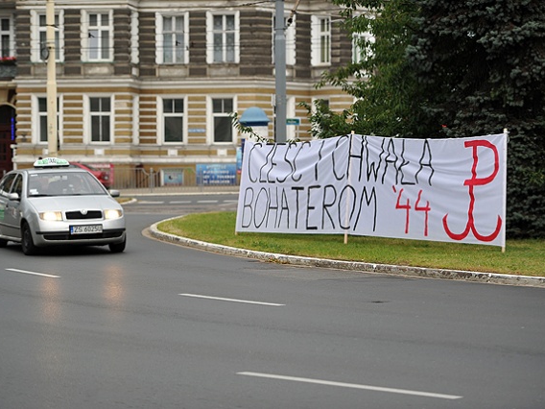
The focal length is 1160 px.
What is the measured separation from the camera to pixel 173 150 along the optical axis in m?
55.1

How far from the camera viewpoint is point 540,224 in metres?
21.6

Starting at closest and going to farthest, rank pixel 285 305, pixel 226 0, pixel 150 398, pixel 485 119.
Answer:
pixel 150 398 < pixel 285 305 < pixel 485 119 < pixel 226 0

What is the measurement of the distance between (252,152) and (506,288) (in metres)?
9.83

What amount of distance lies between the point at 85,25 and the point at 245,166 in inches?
1254

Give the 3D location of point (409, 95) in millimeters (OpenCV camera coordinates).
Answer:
(2876, -2291, 24488)

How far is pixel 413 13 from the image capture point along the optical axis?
24864mm

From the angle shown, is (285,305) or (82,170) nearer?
(285,305)

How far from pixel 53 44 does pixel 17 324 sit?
28.5 meters

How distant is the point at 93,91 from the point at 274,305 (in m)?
42.3

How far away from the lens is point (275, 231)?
76.1 feet

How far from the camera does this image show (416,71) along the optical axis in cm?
2333

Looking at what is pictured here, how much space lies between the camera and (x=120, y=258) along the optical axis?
19.6m

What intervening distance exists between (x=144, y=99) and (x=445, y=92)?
108ft

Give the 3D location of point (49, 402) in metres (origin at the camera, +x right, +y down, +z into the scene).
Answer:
(-1.51, 1.34, 7.88)

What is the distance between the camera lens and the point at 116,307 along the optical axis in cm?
1290

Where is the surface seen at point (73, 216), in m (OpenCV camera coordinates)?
(-3.44, 0.21, 20.06)

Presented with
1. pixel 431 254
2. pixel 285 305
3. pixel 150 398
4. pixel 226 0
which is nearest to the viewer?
pixel 150 398

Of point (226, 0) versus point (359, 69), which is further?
point (226, 0)

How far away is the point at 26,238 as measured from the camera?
66.8ft

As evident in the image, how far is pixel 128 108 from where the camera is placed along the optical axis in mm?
54175

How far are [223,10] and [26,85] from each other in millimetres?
9863

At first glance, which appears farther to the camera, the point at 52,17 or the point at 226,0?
the point at 226,0
